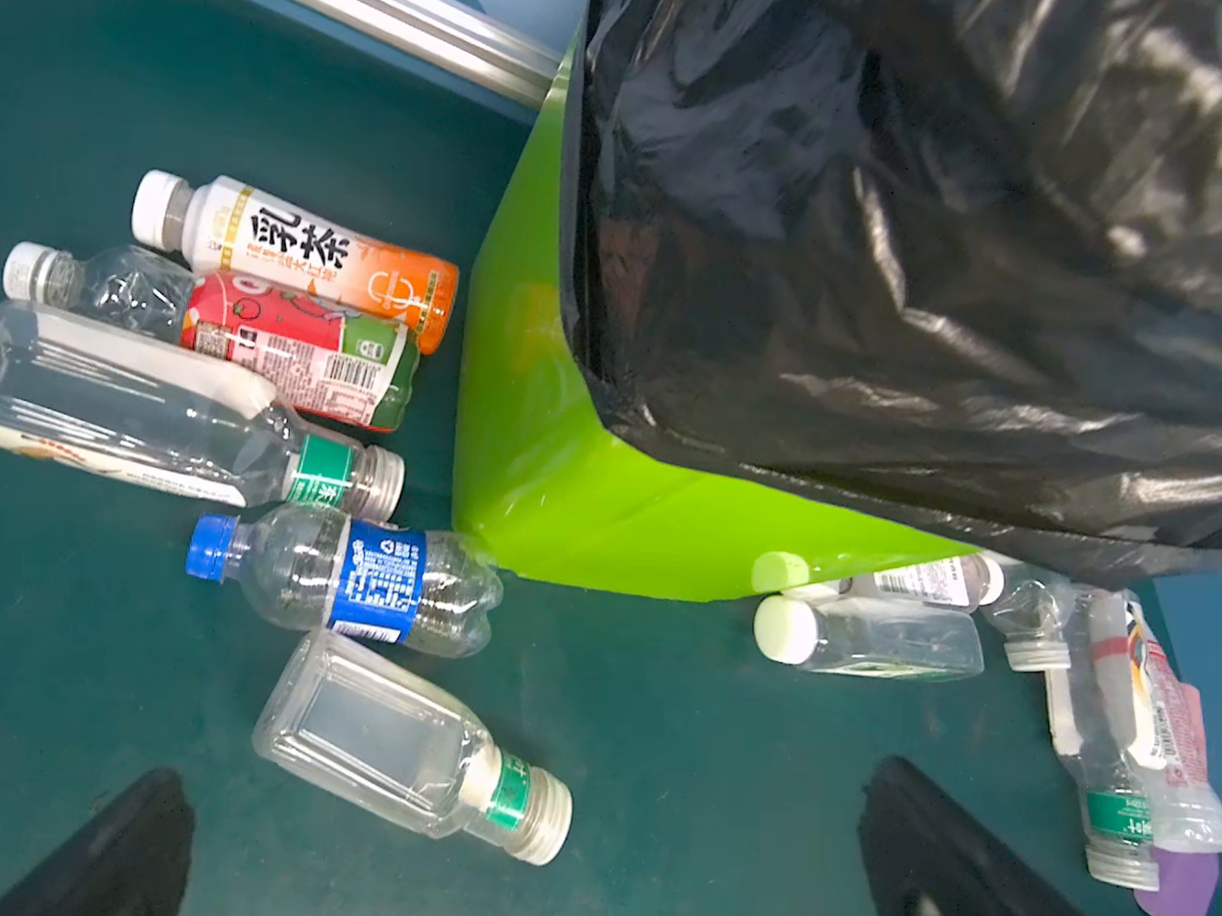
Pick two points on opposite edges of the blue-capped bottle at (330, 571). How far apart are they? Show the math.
Physical size ≈ 15.3 cm
Edges: (191, 543), (495, 606)
Apparent size = √((495 - 191)² + (606 - 543)²) = 310 px
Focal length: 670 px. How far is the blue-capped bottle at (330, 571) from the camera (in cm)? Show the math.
Depth = focal length · physical size / apparent size = 670 · 15.3 / 310 = 33.1 cm
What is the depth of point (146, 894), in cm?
7.9
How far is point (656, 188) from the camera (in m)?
0.190
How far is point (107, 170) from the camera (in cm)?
42.0
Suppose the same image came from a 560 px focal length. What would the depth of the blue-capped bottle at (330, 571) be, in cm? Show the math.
Depth = focal length · physical size / apparent size = 560 · 15.3 / 310 = 27.6 cm
